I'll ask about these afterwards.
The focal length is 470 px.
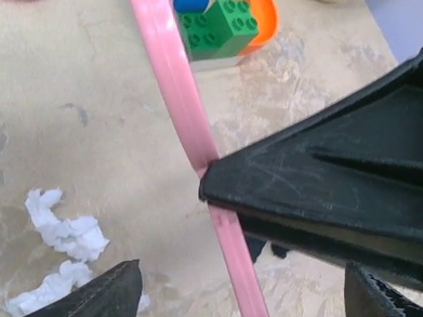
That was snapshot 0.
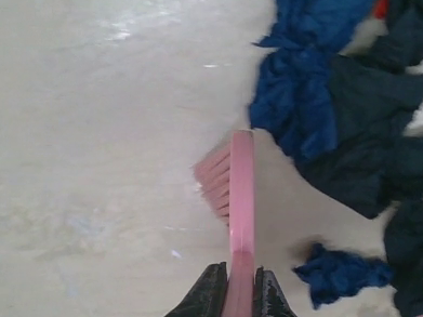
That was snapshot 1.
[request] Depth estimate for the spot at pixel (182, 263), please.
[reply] 307 mm
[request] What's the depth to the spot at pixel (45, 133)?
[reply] 293 mm
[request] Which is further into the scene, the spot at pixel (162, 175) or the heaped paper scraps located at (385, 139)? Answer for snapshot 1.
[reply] the spot at pixel (162, 175)
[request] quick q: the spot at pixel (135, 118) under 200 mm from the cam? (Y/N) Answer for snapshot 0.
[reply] N
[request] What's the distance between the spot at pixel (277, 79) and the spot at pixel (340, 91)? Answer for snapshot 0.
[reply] 99 mm
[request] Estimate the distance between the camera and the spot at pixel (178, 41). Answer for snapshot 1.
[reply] 255 mm
